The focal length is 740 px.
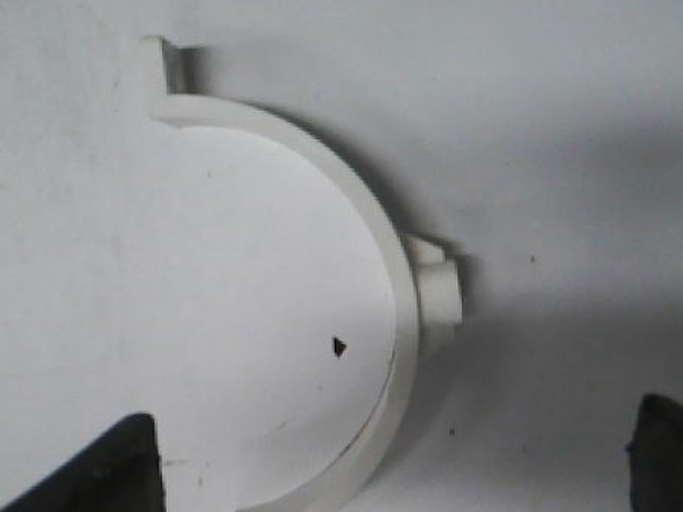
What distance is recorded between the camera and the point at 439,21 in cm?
21.2

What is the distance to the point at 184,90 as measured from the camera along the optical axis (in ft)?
0.702

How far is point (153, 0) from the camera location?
8.52 inches

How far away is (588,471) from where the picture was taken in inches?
8.46

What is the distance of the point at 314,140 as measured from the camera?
0.195 m

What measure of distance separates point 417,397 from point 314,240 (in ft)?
0.181

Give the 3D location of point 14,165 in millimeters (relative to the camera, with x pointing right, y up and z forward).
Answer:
(-93, 26, 221)

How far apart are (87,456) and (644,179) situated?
0.558 feet

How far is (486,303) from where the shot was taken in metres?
0.215

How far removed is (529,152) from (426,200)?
33mm

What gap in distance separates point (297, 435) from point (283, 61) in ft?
0.355

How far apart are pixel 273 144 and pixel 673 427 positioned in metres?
0.144

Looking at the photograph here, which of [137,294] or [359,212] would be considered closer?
[359,212]

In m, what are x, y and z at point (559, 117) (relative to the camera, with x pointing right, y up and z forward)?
(0.063, 0.040, 0.211)

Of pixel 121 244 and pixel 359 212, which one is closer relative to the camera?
pixel 359 212

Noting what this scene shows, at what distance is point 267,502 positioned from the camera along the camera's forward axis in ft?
0.725

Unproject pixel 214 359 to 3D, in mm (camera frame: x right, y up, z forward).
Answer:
(-37, -30, 220)

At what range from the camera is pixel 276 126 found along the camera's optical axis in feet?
0.644

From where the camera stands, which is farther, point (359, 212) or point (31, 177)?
point (31, 177)

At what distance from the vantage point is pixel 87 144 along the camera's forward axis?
0.220 m

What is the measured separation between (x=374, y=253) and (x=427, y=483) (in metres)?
0.069
